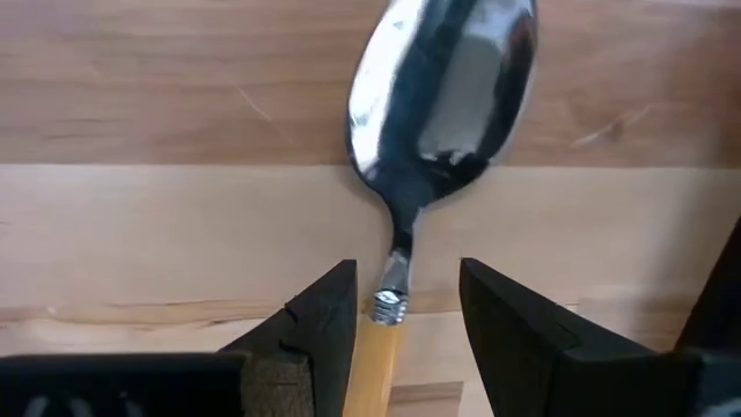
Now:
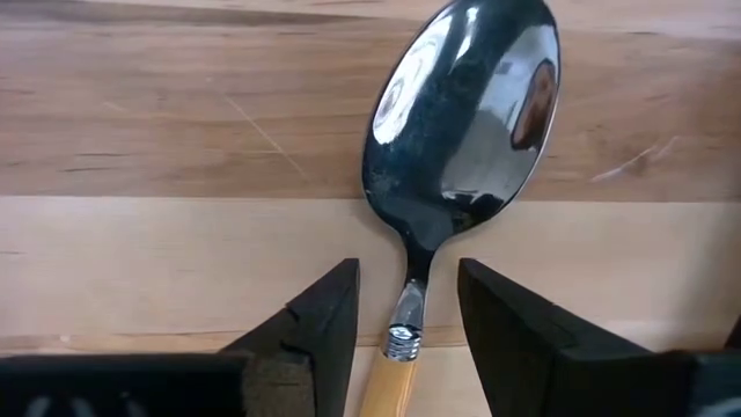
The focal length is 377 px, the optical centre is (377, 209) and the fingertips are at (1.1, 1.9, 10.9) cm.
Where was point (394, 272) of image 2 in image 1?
[380, 239]
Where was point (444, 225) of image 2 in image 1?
[426, 188]
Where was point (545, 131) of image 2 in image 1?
[525, 95]
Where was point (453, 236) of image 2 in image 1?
[437, 202]
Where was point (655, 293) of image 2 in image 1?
[631, 257]
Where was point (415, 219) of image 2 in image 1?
[399, 184]
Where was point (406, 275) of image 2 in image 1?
[392, 240]
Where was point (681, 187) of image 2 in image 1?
[654, 152]
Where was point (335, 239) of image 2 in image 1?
[320, 205]
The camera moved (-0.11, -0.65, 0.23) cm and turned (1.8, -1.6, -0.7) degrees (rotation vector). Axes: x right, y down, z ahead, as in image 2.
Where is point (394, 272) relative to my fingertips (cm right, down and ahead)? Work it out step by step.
In image 1: (380, 239)
Lens distortion: small
With the camera's turn undone = (380, 239) rotated by (-1.8, 1.6, 0.7) degrees = (390, 251)
Disparity in y = 251 - 272 = -21 px
Pixels from centre = 251 - 209 = 42 px
Depth = (focal length * move down - pixels from centre * move ahead) / disparity = (377 * (-0.65) - 42 * 0.23) / (-21) = (-245.05 - 9.66) / (-21) = -254.71 / (-21) = 12.1 cm
Right of the camera = (x - centre x) * depth / focal length = (394 - 377) * 12.1 / 377 = 0.5 cm
Down from the camera = (y - centre y) * depth / focal length = (272 - 209) * 12.1 / 377 = 2.0 cm
Offset = (right, down, depth) - fingertips = (0.5, 2.0, 12.1) - (1.1, 1.9, 10.9) = (-0.6, 0.1, 1.2) cm
If I closed now, would that point be between the fingertips? maybe
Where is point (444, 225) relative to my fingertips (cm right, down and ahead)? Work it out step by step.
In image 1: (426, 188)
Lens distortion: small
With the camera's turn undone = (426, 188) rotated by (-1.8, 1.6, 0.7) degrees = (437, 200)
Disparity in y = 200 - 225 = -25 px
Pixels from centre = 200 - 209 = -9 px
Depth = (focal length * move down - pixels from centre * move ahead) / disparity = (377 * (-0.65) - (-9) * 0.23) / (-25) = (-245.05 - (-2.07)) / (-25) = -242.98 / (-25) = 9.7 cm
Right of the camera = (x - centre x) * depth / focal length = (444 - 377) * 9.7 / 377 = 1.7 cm
Down from the camera = (y - centre y) * depth / focal length = (225 - 209) * 9.7 / 377 = 0.4 cm
Offset = (right, down, depth) - fingertips = (1.7, 0.4, 9.7) - (1.1, 1.9, 10.9) = (0.6, -1.5, -1.2) cm
If I closed now, would that point be between the fingertips? maybe
